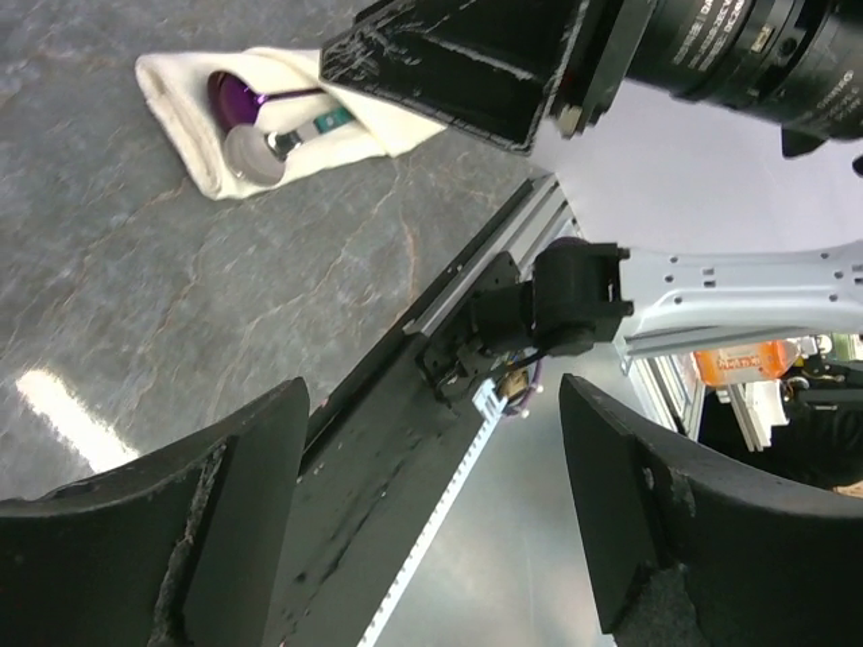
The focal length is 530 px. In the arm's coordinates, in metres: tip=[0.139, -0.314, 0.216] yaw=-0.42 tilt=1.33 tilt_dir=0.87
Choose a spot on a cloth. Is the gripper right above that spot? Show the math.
Cloth: pixel (171, 80)
Where the gripper would land: (146, 444)
Offset right in the image: about -0.030 m, after correcting for the viewing angle (in raw pixels, the point is right of the landing spot)
Offset up in the image: about 0.205 m
Image right, in the arm's axes = (cos(yaw), sin(yaw)) = (cos(-0.42), sin(-0.42)) = (0.913, -0.408)
Image up, in the arm's axes = (-sin(yaw), cos(yaw)) = (0.408, 0.913)
Move = offset right * image right + offset up * image up = -0.030 * (0.913, -0.408) + 0.205 * (0.408, 0.913) = (0.056, 0.199) m
Goal = tip + move = (0.139, -0.314) + (0.056, 0.199) = (0.195, -0.115) m
Length of the move = sqrt(0.056^2 + 0.199^2) = 0.207 m
Lined up (within 0.02 m)? 0.207 >= 0.02, so no
